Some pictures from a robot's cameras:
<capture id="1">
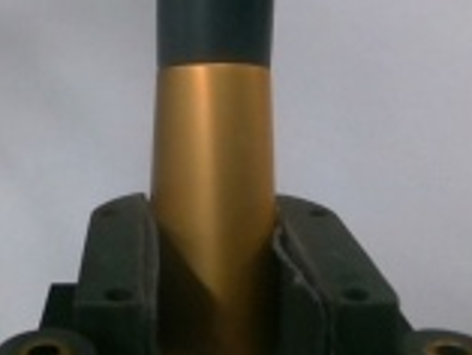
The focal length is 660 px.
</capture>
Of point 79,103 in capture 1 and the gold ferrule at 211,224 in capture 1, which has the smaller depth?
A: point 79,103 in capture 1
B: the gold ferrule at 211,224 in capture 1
B
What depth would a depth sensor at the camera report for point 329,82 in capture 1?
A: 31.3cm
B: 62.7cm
A
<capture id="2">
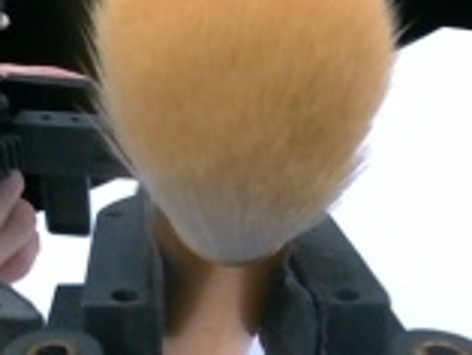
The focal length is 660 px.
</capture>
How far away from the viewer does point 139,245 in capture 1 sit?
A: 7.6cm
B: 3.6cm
A
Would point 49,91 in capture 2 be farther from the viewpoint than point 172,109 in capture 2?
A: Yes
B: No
A
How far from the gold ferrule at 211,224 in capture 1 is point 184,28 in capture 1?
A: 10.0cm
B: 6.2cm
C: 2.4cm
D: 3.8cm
C
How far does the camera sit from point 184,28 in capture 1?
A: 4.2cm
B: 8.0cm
B
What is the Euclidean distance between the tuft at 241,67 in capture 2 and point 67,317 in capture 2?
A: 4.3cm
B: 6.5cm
A
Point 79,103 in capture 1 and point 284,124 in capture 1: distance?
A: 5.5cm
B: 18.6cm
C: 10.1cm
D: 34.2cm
C
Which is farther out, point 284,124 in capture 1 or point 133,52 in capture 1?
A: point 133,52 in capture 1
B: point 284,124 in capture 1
A
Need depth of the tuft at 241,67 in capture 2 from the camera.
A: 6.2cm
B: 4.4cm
A
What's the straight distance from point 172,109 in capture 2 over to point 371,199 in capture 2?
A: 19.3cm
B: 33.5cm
B
